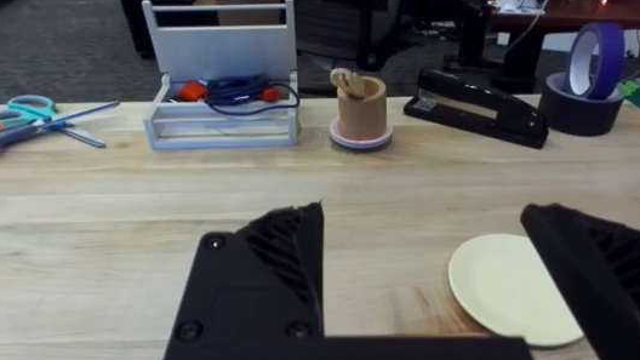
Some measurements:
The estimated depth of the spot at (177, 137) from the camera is 0.564 m.
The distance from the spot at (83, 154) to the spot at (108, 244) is 0.184 m.
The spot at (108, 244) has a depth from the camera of 0.422 m.
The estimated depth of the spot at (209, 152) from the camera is 0.548 m.
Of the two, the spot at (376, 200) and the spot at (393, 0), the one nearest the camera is the spot at (376, 200).
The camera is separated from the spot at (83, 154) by 0.551 m.
